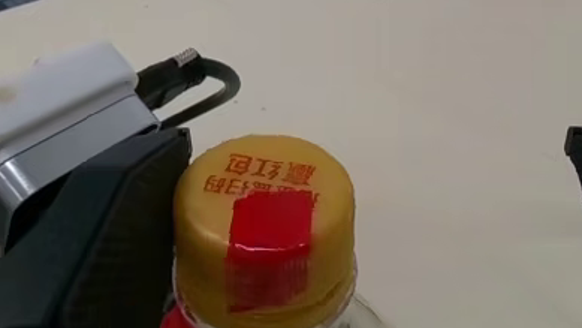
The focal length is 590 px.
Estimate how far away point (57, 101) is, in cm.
12.8
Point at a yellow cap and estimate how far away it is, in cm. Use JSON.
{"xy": [264, 202], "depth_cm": 8.9}
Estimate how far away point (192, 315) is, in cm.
8.6
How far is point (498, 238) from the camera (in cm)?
32.0
